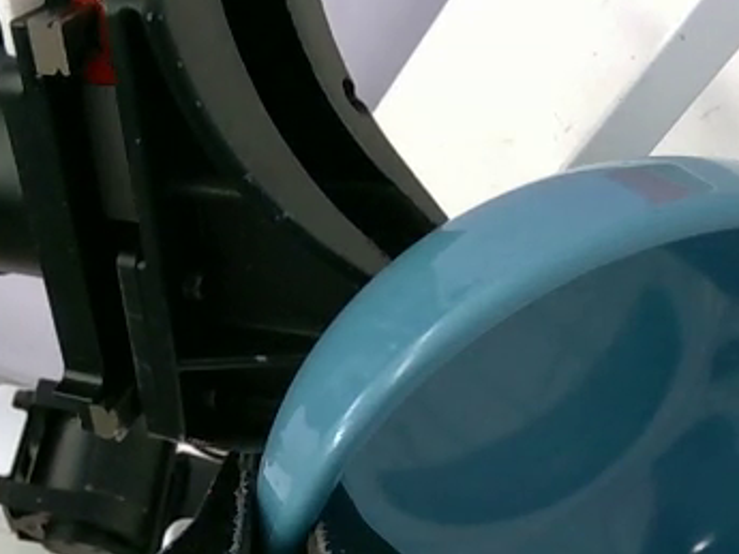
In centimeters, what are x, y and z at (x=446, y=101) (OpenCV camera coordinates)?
(4.3, -9.8, 49.3)

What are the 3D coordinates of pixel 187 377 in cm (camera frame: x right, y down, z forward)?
(-3.7, 2.1, 16.9)

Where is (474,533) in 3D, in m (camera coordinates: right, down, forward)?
(0.021, 0.052, 0.169)

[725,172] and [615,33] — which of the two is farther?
[615,33]

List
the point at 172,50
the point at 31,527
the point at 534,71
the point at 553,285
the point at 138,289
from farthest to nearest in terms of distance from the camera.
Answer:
the point at 534,71 > the point at 31,527 > the point at 138,289 > the point at 172,50 > the point at 553,285

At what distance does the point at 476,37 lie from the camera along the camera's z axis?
0.491 metres

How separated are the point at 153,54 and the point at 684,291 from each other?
10.1 cm

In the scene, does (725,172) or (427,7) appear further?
(427,7)

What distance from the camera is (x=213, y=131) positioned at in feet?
0.459

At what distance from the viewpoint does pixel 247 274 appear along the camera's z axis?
165mm

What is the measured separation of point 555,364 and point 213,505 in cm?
7.7

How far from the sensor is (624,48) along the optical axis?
365 mm

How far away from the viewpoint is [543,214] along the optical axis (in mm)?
112

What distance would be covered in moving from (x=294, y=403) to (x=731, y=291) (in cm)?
8.5

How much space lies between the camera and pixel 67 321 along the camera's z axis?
165 mm

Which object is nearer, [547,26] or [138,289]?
[138,289]

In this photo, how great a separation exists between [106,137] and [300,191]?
36mm

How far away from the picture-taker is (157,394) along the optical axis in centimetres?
16.9

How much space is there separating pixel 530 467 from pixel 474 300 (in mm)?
78

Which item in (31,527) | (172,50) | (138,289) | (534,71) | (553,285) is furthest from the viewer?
(534,71)

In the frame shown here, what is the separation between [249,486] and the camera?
12.2cm

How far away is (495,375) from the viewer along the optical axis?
161 millimetres

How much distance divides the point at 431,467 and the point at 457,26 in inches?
15.94
